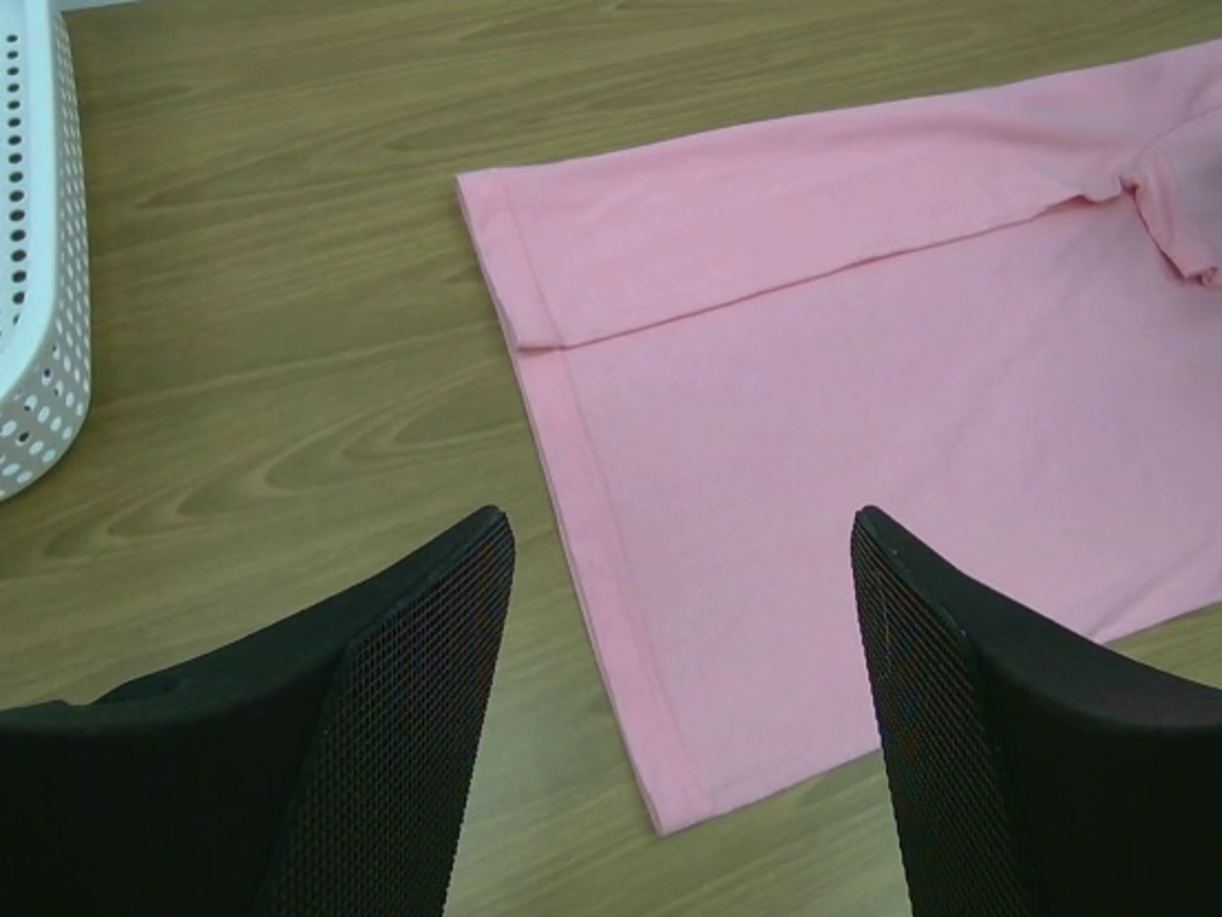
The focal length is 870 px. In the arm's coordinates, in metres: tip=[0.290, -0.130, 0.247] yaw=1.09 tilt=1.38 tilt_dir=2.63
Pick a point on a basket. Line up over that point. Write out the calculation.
Basket: at (40, 213)
Spot straight below the gripper: (616, 722)
Offset right in the image ≈ -0.226 m
Offset up in the image ≈ 0.163 m
Image right, in the arm's axes = (cos(yaw), sin(yaw)) = (cos(1.09), sin(1.09)) = (0.462, 0.887)
Image up, in the arm's axes = (-sin(yaw), cos(yaw)) = (-0.887, 0.462)
Move = offset right × image right + offset up × image up = -0.226 × (0.462, 0.887) + 0.163 × (-0.887, 0.462) = (-0.249, -0.125) m
Goal = tip + move = (0.290, -0.130) + (-0.249, -0.125) = (0.041, -0.255) m
Distance to move = √((-0.249)² + (-0.125)²) = 0.279 m
Lined up before moving (within 0.02 m)? 0.279 ≥ 0.02, so no
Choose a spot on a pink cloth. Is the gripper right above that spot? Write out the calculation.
Pink cloth: at (968, 312)
Spot straight below the gripper: (616, 722)
Offset right in the image ≈ 0.182 m
Offset up in the image ≈ 0.217 m
Image right, in the arm's axes = (cos(yaw), sin(yaw)) = (cos(1.09), sin(1.09)) = (0.462, 0.887)
Image up, in the arm's axes = (-sin(yaw), cos(yaw)) = (-0.887, 0.462)
Move = offset right × image right + offset up × image up = 0.182 × (0.462, 0.887) + 0.217 × (-0.887, 0.462) = (-0.108, 0.262) m
Goal = tip + move = (0.290, -0.130) + (-0.108, 0.262) = (0.182, 0.132) m
Distance to move = √((-0.108)² + 0.262²) = 0.283 m
Lined up (within 0.02 m)? 0.283 ≥ 0.02, so no
